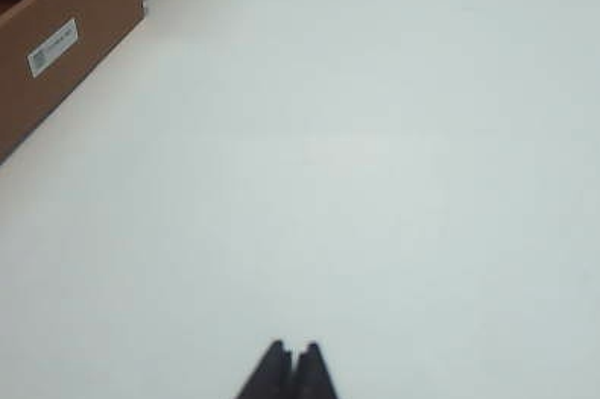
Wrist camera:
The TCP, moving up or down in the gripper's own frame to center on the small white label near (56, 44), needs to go 3.2 inches down.
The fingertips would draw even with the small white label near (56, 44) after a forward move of 10.1 inches.
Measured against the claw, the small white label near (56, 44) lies left.
